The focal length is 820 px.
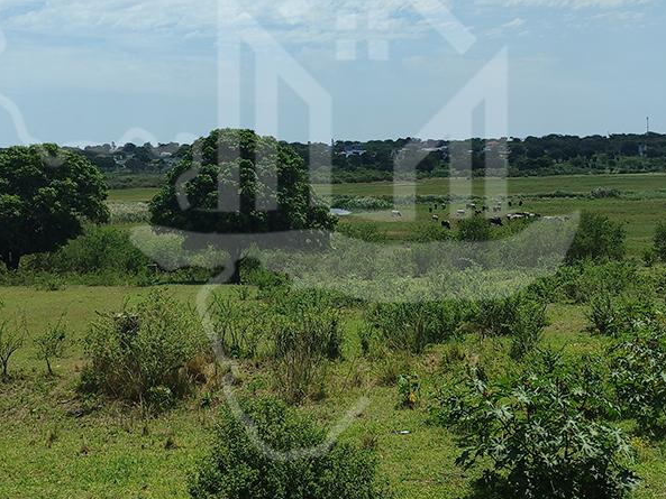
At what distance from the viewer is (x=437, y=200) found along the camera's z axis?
56.0 meters

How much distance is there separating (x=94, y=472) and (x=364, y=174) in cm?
6767

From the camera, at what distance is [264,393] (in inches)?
482

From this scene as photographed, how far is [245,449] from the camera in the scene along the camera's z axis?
20.4ft

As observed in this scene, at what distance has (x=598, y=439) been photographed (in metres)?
7.26

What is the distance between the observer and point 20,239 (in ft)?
98.0

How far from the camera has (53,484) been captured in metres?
8.82

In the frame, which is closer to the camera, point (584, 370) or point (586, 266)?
point (584, 370)

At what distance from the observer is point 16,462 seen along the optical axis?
31.6ft

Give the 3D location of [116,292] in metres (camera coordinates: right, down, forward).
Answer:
(-6.62, 1.28, 24.99)

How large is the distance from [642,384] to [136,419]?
6.49 metres

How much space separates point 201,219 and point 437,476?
2206cm

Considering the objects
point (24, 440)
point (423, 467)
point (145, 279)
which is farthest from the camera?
point (145, 279)

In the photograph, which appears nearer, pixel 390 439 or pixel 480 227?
pixel 390 439

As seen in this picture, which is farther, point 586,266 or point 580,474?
point 586,266

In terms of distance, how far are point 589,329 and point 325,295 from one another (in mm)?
6162

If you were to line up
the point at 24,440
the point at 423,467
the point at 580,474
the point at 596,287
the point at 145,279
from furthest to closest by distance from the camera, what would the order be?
the point at 145,279
the point at 596,287
the point at 24,440
the point at 423,467
the point at 580,474

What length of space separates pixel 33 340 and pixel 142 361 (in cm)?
440

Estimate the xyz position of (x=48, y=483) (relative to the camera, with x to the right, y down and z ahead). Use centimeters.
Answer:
(-302, 247, 886)

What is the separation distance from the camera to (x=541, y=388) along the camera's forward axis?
7.66 meters

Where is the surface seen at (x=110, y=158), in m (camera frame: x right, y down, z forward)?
(-20.58, -8.43, 74.51)

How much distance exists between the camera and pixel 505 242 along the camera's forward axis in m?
27.7

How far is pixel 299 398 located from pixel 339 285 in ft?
34.0
